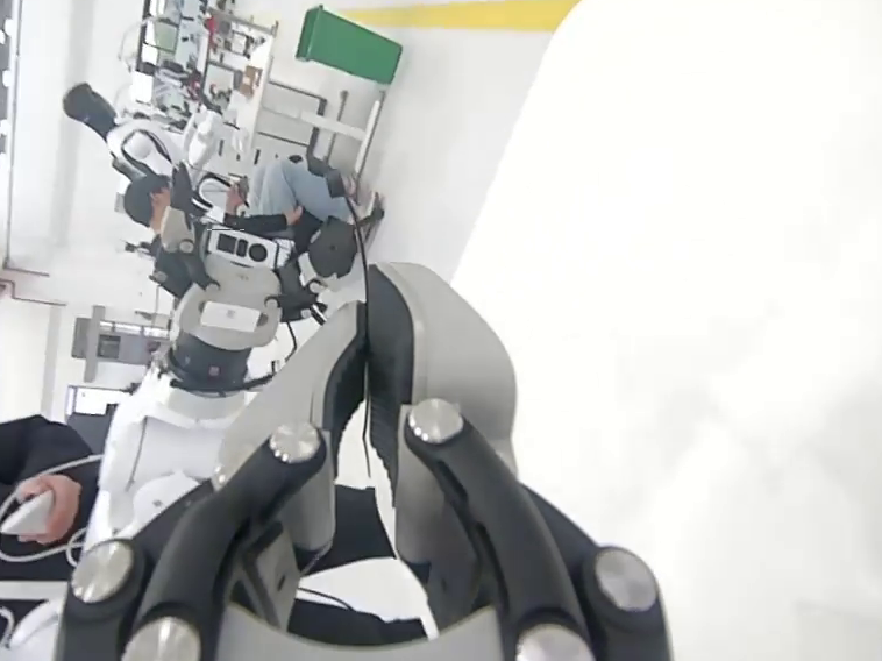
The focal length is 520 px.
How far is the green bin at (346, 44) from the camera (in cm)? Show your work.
Actual span ≈ 48.4 cm
Edges: (302, 30), (399, 61)
Apparent span = √((399 − 302)² + (61 − 30)²) = 102 px
Depth = focal length × actual span / apparent span = 520 × 48.4 / 102 = 246.7 cm
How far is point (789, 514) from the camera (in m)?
0.255
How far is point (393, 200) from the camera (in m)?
2.334
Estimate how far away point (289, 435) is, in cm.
8.7
